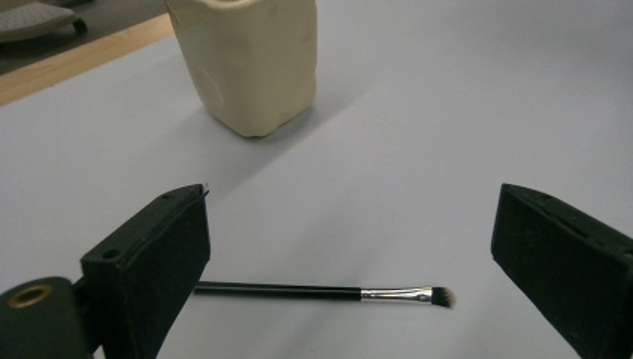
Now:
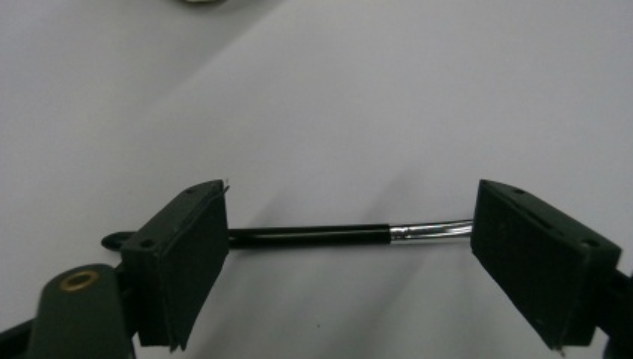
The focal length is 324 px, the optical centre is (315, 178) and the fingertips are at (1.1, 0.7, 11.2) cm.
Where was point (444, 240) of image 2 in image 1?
[402, 300]
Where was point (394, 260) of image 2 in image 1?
[365, 312]
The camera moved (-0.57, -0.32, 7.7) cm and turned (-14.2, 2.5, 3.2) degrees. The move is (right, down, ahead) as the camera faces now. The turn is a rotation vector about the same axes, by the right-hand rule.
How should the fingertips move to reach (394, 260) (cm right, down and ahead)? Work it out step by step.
In image 1: (365, 312)
Lens distortion: small
Without the rotation = (365, 312) rotated by (14.2, -2.5, -3.2) degrees = (352, 222)
Parallax in x = 352 - 394 = -42 px
Pixels from centre = 352 - 315 = 37 px
Depth = (focal length × move right - pixels from centre × move ahead) / parallax = (324 × (-0.57) - 37 × 7.7) / (-42) = (-184.68 - 284.9) / (-42) = -469.58 / (-42) = 11.2 cm
Right of the camera = (x - centre x) × depth / focal length = (394 - 315) × 11.2 / 324 = 2.7 cm
Down from the camera = (y - centre y) × depth / focal length = (260 - 178) × 11.2 / 324 = 2.8 cm
Offset = (right, down, depth) - fingertips = (2.7, 2.8, 11.2) - (1.1, 0.7, 11.2) = (1.6, 2.1, 0.0) cm
Between the fingers? no
